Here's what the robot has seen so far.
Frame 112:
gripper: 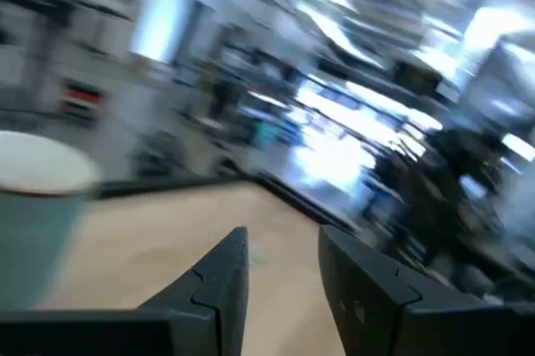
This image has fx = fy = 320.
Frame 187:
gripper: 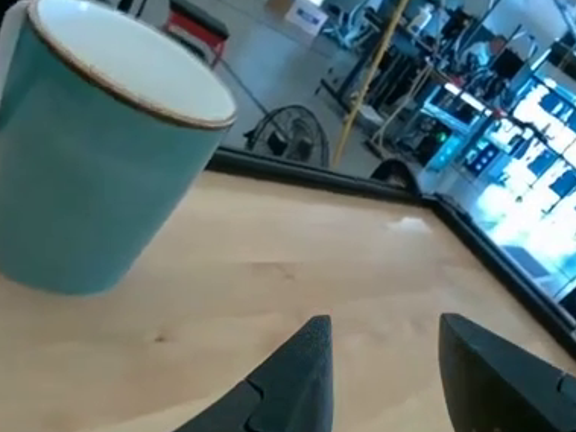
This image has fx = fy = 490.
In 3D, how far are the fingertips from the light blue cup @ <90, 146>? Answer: 15.8 centimetres
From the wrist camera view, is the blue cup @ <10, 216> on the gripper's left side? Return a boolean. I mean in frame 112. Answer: true
